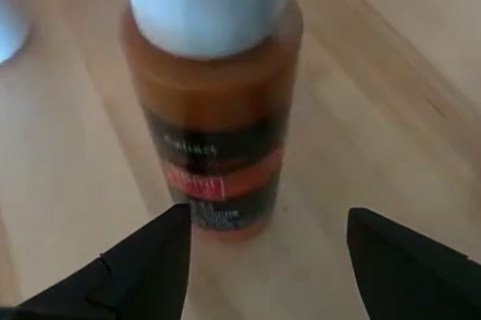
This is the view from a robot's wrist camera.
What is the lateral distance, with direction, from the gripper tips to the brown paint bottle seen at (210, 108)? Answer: It's 14 mm to the left.
